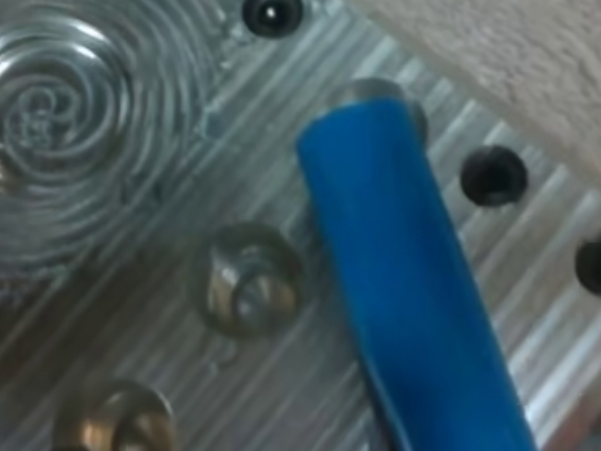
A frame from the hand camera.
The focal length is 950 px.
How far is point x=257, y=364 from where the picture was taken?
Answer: roughly 5.7 in
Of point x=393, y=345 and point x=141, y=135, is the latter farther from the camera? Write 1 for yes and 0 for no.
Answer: 1
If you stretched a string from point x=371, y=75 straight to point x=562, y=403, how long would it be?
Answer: roughly 2.3 in
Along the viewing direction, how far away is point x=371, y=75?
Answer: roughly 6.1 in
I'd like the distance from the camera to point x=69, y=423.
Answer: roughly 5.7 in
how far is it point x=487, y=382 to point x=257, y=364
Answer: roughly 1.4 in
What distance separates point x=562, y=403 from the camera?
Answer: roughly 5.5 in
